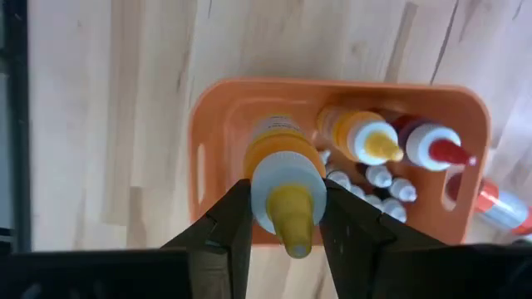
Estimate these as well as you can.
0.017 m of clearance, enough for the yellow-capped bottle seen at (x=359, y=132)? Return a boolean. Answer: false
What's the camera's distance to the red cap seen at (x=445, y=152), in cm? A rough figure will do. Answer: 17 cm
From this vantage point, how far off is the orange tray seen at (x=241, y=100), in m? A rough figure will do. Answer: 0.25 m
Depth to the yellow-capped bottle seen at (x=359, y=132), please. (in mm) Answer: 188 mm
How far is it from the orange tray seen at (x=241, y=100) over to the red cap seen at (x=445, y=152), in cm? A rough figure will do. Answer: 16 cm
